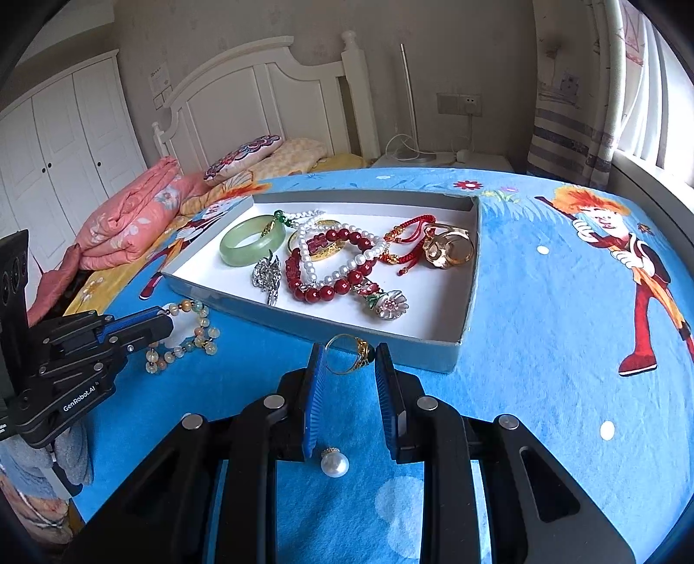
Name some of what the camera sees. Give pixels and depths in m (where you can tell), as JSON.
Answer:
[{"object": "bracelet", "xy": [197, 338]}, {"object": "folded pink quilt", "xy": [126, 218], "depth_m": 0.758}, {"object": "dark stone", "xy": [363, 348], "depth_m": 0.124}]

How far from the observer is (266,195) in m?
0.334

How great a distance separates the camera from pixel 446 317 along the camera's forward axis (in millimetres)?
168

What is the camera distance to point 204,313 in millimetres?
207

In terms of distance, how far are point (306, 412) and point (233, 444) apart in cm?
2.5

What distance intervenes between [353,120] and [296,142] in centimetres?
25.8

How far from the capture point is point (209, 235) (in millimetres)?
292

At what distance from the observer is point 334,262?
9.32 inches

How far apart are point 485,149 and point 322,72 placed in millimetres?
724

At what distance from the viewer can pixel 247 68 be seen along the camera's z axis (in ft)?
2.868

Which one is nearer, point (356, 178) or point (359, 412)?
point (359, 412)

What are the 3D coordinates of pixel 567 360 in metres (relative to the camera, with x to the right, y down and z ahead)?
(0.138, 0.047, 0.123)

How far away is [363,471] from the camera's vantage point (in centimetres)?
11.0

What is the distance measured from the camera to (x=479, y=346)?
150mm

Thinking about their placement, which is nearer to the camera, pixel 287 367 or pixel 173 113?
pixel 287 367

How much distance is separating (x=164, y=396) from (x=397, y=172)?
410 mm

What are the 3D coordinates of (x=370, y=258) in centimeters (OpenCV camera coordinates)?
(1.5, -2.0, 19.4)
